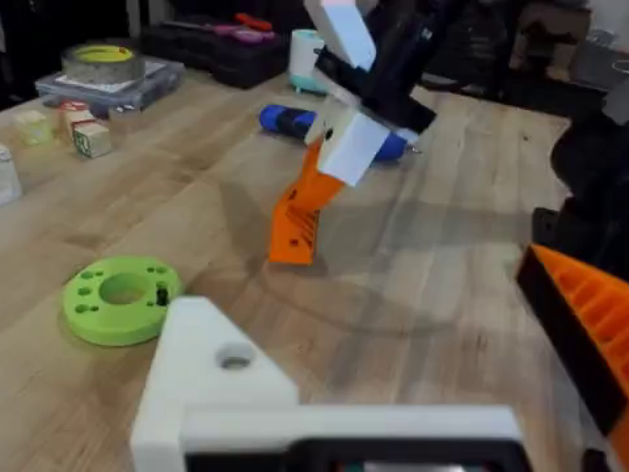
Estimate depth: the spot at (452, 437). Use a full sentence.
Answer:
Measured from the camera, the spot at (452, 437) is 119 mm away.
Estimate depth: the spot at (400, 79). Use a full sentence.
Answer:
Measured from the camera, the spot at (400, 79) is 327 mm away.
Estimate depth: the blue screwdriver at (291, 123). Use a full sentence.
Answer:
Measured from the camera, the blue screwdriver at (291, 123) is 653 mm away.
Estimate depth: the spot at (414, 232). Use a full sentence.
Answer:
Measured from the camera, the spot at (414, 232) is 519 mm away.
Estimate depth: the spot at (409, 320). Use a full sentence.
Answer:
Measured from the camera, the spot at (409, 320) is 408 mm away.
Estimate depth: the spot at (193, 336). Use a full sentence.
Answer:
Measured from the camera, the spot at (193, 336) is 163 mm away.
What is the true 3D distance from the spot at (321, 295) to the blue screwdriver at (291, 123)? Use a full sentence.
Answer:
The blue screwdriver at (291, 123) lies at a distance from the spot at (321, 295) of about 314 mm.
